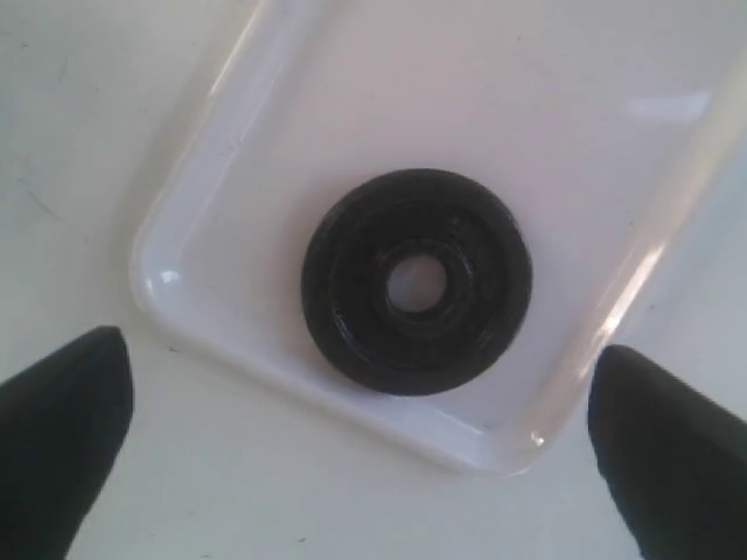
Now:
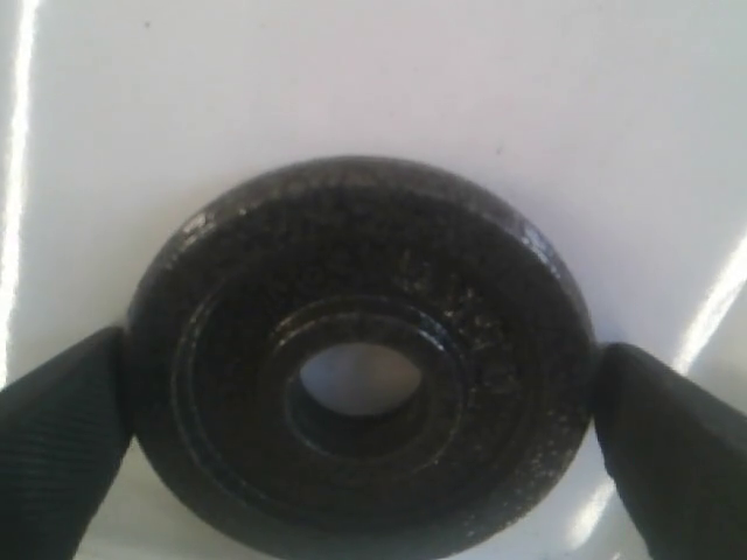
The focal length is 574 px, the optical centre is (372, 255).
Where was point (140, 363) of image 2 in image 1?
[323, 270]
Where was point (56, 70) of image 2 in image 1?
[307, 145]
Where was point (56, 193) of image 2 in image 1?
[289, 195]
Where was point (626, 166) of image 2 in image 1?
[528, 228]
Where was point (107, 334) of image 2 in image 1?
[306, 257]
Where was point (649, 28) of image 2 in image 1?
[539, 176]
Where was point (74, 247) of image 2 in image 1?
[287, 222]
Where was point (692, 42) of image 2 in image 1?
[554, 184]
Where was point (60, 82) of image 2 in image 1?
[307, 150]
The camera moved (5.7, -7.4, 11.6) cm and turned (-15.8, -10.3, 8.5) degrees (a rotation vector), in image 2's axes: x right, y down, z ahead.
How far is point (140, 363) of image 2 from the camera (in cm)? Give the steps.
Match in image 1: (323, 270)
Lens distortion: small
With the camera's turn undone = (323, 270) rotated by (15.8, 10.3, -8.5) degrees = (418, 108)
Shift in x = 418 - 140 = 278 px
Pixels from centre = 418 - 372 = 46 px
Depth = (focal length * move right - pixels from centre * move ahead) / shift = (574 * 5.7 - 46 * 11.6) / 278 = (3271.8 - 533.6) / 278 = 2738.2 / 278 = 9.8 cm
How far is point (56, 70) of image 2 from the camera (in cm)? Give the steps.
Match in image 1: (307, 145)
Lens distortion: small
With the camera's turn undone = (307, 145) rotated by (15.8, 10.3, -8.5) degrees = (380, -27)
Shift in x = 380 - 56 = 324 px
Pixels from centre = 380 - 372 = 8 px
Depth = (focal length * move right - pixels from centre * move ahead) / shift = (574 * 5.7 - 8 * 11.6) / 324 = (3271.8 - 92.8) / 324 = 3179 / 324 = 9.8 cm
